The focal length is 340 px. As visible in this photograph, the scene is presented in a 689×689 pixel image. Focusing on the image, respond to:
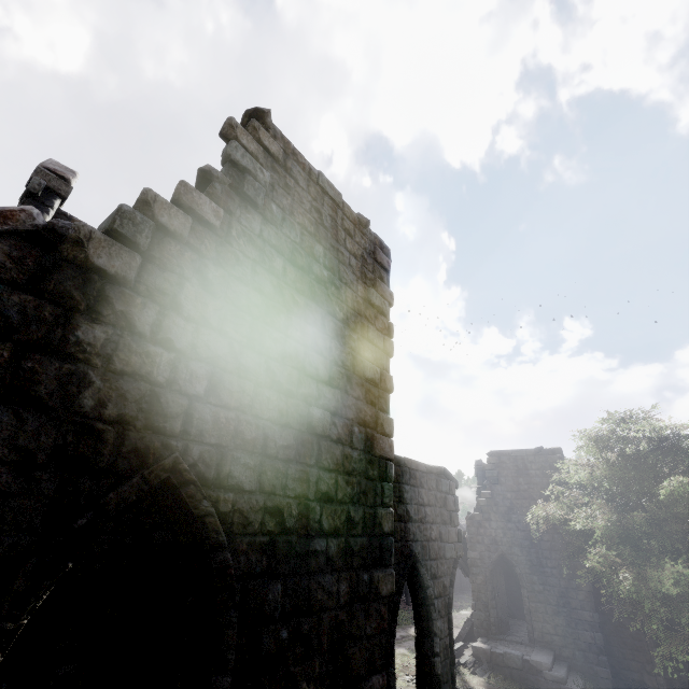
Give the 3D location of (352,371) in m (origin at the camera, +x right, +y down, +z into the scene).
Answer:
(0.14, 0.48, 6.04)

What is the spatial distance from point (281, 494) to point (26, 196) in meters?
6.99

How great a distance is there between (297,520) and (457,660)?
1939 centimetres

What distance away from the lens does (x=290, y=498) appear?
4.31 metres

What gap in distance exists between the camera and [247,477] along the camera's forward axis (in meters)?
3.90

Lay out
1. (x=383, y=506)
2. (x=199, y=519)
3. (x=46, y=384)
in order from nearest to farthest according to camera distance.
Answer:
(x=46, y=384), (x=199, y=519), (x=383, y=506)

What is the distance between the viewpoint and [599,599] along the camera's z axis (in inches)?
704

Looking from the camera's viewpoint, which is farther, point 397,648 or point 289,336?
point 397,648

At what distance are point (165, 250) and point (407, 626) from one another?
29.7 meters

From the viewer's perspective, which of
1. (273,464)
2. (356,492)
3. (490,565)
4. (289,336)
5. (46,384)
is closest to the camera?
(46,384)

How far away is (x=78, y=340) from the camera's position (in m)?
2.92

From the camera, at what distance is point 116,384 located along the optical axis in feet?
10.1

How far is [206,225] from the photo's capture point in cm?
427

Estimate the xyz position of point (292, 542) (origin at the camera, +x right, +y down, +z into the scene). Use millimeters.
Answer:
(-634, 2399, 4184)

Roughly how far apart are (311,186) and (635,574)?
45.2 feet

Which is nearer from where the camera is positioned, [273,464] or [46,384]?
[46,384]

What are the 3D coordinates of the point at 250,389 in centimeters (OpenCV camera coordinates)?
(-115, 55, 422)

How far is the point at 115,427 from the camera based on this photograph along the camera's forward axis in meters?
2.99

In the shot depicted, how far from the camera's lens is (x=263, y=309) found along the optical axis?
15.4ft

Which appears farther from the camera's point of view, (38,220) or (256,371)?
(256,371)

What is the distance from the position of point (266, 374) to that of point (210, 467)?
1.32 meters

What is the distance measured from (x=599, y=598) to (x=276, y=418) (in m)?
23.0

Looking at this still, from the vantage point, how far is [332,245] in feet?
21.2
